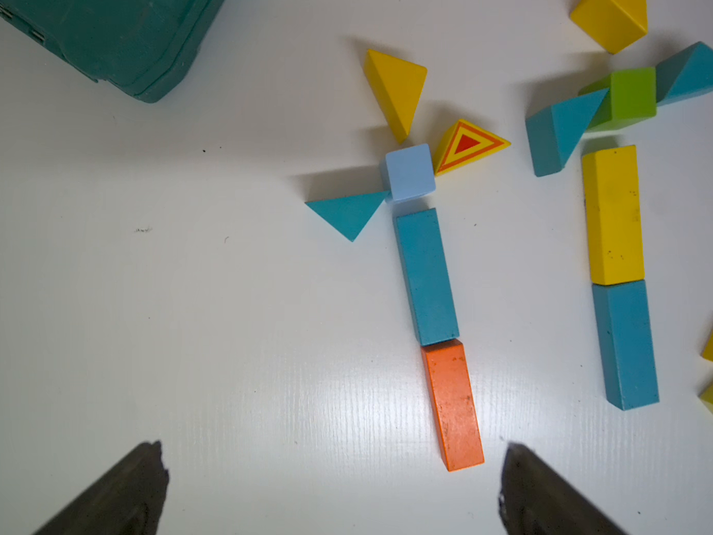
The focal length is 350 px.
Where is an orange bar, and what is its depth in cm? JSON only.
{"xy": [445, 363], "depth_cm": 25.3}
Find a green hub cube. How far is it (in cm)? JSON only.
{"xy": [627, 107], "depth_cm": 22.6}
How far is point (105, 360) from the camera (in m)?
0.265
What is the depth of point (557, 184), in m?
0.259
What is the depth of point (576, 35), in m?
0.251
